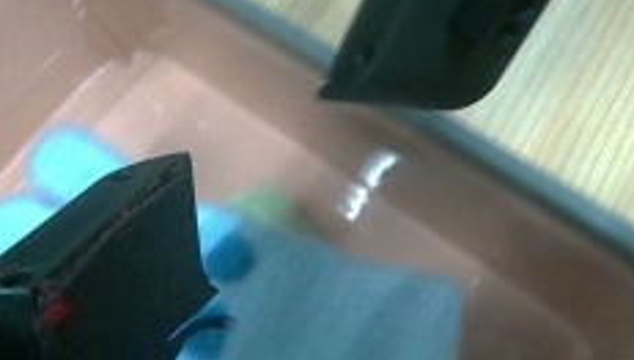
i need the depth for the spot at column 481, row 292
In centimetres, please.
Maybe 20.1 centimetres.

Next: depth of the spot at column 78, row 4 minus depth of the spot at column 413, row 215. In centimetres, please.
Approximately 3.8 centimetres.

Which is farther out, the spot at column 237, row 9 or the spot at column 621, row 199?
The spot at column 621, row 199 is the farther one.

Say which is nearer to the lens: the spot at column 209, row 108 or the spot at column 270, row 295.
The spot at column 270, row 295, I think.

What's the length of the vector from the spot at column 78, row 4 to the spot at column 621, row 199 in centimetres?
That's roughly 22.4 centimetres.

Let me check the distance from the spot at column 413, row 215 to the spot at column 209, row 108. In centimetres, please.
Looks like 10.0 centimetres.

